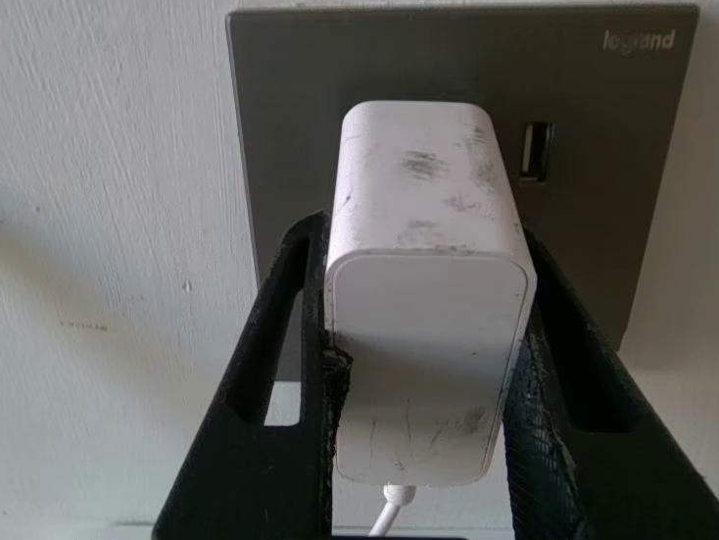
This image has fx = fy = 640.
Prompt: Width of the adapter greater than 62 millimetres? (Y/N)
Response: N.

Prompt: Give the 3D distance separating the wall socket and the adapter.
Response: Somewhere around 58 millimetres.

Prompt: Determine whether the adapter or the wall socket is closer to the camera.
Response: The adapter is in front.

Prompt: Looking at this picture, how long is the adapter?
Response: Somewhere around 69 millimetres.

